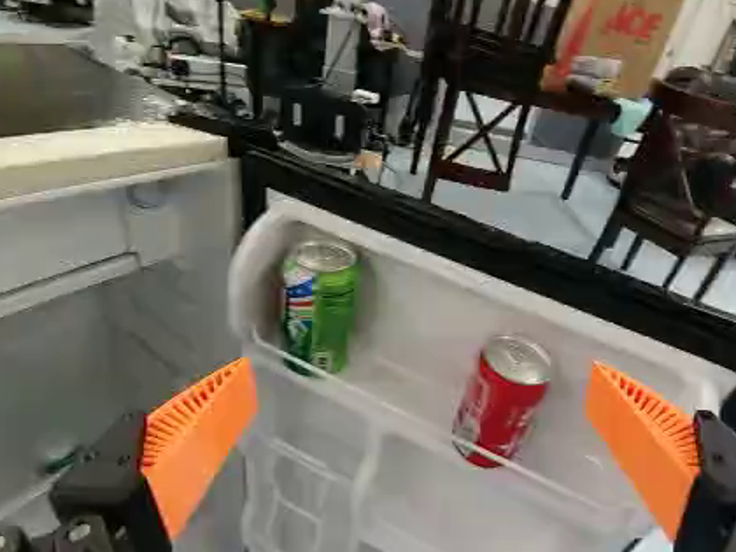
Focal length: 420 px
longer object the red can located at (505, 391) vs the green can located at (323, 267):
the green can
breadth of the green can located at (323, 267):
0.057 m
width of the red can located at (505, 391) in scene:
0.052 m
